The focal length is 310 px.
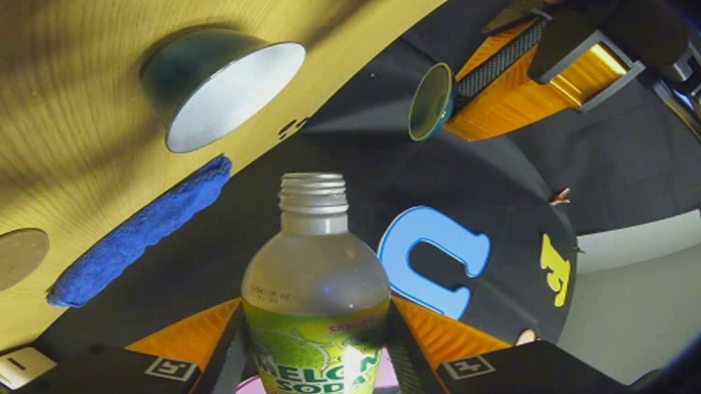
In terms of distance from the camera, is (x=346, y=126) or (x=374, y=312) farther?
(x=346, y=126)

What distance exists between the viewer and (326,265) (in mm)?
107

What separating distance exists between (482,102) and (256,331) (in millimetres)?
144

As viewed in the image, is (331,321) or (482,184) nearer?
(331,321)

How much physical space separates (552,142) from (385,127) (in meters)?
0.43

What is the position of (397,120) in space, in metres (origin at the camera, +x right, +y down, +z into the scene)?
(0.099, -0.178, 0.592)

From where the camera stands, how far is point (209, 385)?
2.58 inches

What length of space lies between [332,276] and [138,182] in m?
0.19

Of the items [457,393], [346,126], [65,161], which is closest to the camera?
[457,393]

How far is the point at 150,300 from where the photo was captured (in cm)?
37.1

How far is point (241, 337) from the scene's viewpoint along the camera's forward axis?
107 mm

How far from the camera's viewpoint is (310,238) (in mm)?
112

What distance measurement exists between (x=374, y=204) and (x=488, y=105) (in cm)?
49.3

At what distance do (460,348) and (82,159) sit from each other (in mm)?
200

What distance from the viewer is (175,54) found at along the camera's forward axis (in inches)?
3.56

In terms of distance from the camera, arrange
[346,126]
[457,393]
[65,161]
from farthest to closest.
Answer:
1. [346,126]
2. [65,161]
3. [457,393]

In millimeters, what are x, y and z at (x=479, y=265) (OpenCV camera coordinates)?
(294, 173, 613)

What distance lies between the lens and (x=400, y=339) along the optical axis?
0.11m

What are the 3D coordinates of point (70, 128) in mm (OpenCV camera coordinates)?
(-120, -34, 83)

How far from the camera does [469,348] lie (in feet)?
0.29

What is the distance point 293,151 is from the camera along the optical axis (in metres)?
0.58

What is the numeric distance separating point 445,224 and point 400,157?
182 millimetres

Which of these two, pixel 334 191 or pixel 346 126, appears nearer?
pixel 334 191
